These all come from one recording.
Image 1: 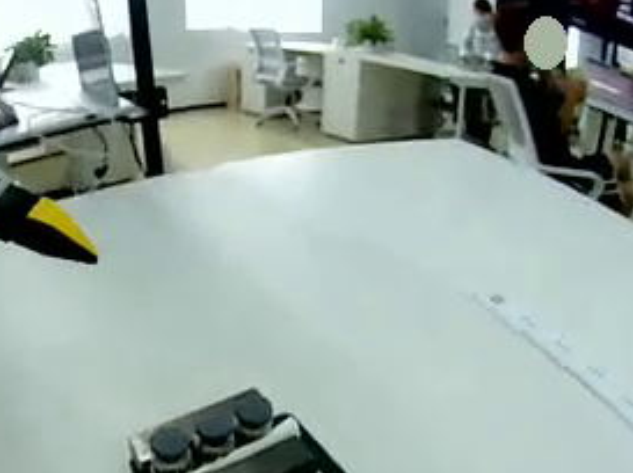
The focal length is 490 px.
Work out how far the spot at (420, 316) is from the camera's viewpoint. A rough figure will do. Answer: about 44 cm
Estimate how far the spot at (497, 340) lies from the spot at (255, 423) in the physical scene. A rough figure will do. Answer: about 28 cm
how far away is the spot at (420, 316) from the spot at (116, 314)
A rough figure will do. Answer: about 27 cm
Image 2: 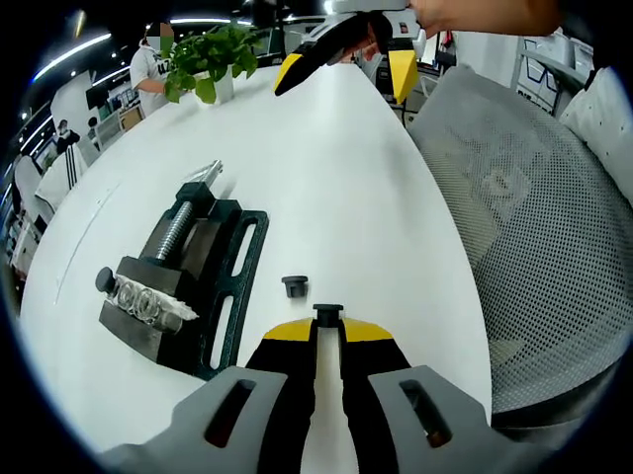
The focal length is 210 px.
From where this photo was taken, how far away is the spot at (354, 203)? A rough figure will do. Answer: about 21 cm
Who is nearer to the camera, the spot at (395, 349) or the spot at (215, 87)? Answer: the spot at (395, 349)
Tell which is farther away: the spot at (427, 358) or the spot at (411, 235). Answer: the spot at (411, 235)
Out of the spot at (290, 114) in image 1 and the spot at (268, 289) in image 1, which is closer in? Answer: the spot at (268, 289) in image 1
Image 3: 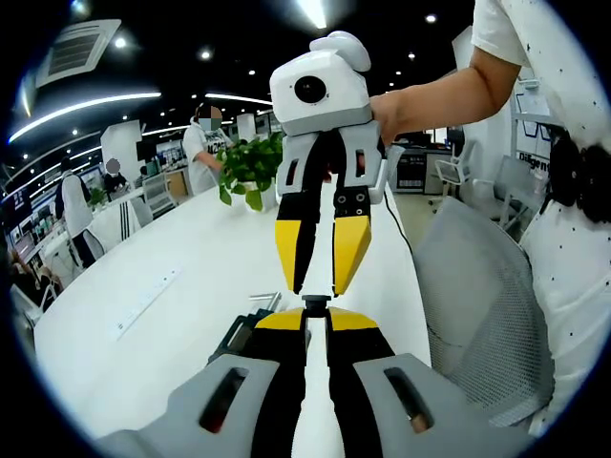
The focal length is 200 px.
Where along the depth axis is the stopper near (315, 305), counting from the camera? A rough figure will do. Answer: about 12 cm
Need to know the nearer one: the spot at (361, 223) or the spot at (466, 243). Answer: the spot at (361, 223)
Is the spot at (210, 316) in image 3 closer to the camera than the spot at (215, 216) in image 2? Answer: no
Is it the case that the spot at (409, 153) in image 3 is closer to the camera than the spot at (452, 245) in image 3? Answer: no
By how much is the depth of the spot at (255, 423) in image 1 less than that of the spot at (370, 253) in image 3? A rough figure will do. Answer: 24 cm
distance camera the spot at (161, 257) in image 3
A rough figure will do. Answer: about 54 cm
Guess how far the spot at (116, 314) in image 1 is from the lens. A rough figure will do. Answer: about 40 cm
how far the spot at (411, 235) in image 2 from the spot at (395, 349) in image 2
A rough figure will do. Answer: about 13 cm
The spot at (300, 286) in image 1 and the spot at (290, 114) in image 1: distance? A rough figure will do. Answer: about 378 cm
